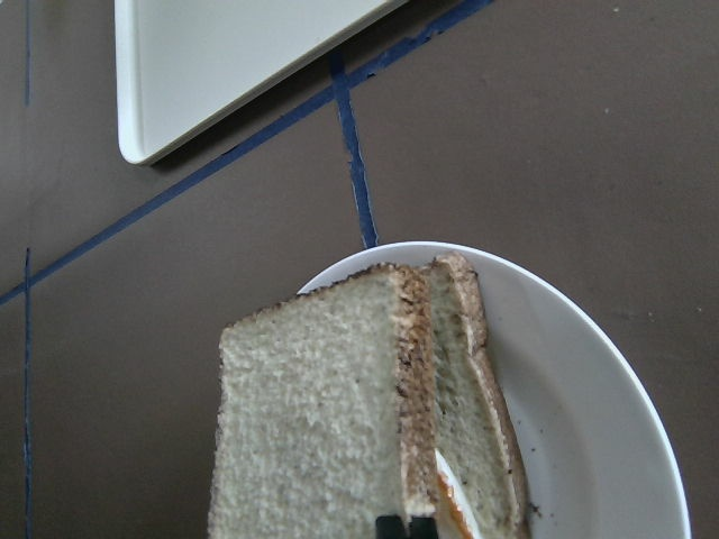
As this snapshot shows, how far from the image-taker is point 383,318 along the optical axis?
0.16 m

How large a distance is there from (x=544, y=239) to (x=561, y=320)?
4.2 centimetres

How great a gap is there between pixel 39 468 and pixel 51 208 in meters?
0.24

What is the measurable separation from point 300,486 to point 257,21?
30.3 centimetres

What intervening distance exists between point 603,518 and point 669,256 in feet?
0.32

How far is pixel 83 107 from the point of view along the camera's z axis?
1.613ft

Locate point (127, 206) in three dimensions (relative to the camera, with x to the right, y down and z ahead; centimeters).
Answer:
(-19.0, -5.0, 42.3)

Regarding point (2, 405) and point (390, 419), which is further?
point (2, 405)

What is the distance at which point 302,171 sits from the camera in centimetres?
31.1

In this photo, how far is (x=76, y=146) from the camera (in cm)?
48.9

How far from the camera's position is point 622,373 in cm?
18.4

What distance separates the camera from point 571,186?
0.22 metres

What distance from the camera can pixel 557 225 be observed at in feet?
0.72

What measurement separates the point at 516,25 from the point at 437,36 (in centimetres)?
4.1

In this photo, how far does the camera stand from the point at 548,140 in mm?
228

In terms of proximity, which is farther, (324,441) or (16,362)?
(16,362)

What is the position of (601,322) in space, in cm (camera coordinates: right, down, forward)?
(9.5, 2.2, 20.5)

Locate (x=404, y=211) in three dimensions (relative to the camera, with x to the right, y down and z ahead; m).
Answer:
(0.022, -0.029, 0.265)

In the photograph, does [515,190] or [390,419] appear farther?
[515,190]

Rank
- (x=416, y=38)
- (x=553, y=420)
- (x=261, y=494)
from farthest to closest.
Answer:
(x=416, y=38)
(x=553, y=420)
(x=261, y=494)

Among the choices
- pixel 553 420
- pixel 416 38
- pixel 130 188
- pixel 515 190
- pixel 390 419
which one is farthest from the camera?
pixel 130 188

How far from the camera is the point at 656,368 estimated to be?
19.2 centimetres

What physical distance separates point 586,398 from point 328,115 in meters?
0.21
